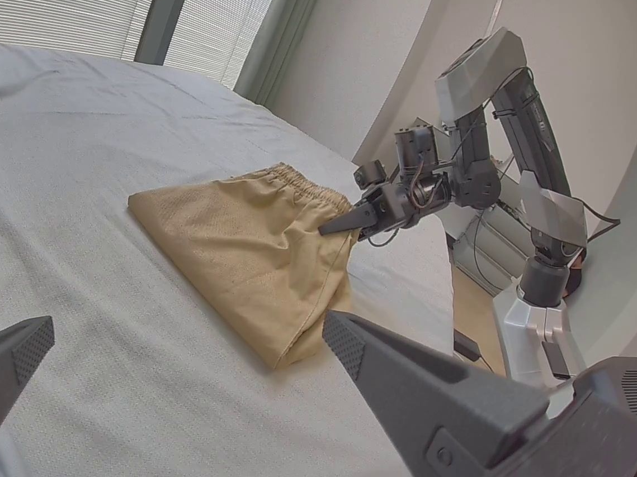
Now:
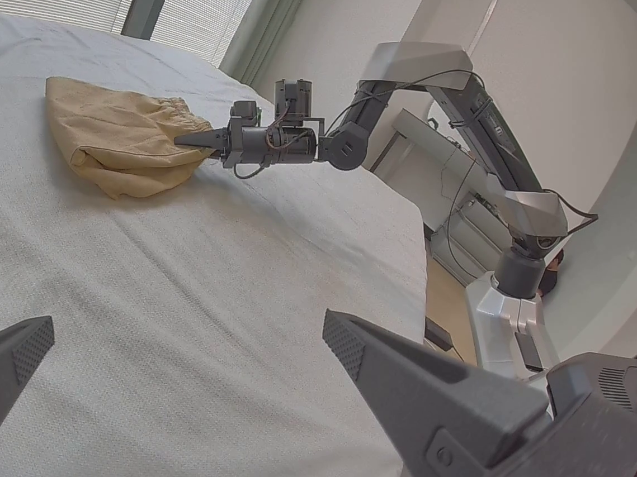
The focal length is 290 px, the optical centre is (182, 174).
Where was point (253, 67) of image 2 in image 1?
[267, 85]
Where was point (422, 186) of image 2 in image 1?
hidden
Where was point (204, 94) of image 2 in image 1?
[221, 119]
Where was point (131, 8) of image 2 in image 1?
[144, 33]
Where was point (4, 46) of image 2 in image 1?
[23, 79]
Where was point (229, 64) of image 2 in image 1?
[244, 84]
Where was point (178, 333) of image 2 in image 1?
[218, 368]
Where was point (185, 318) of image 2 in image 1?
[224, 353]
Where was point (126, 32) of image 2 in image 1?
[139, 57]
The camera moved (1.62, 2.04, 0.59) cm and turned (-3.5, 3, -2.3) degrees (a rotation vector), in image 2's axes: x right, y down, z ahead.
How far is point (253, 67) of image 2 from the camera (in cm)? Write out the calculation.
In image 1: (267, 85)
Lens distortion: small
Without the rotation = (267, 85) rotated by (3.5, -3, 2.3) degrees = (256, 70)
Parallax in x = 256 − 253 = 3 px, too small to triangulate
Depth ≈ 196.5 cm
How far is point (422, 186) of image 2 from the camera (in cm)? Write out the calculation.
In image 1: hidden, so can't triangulate
Depth ≈ 202.0 cm
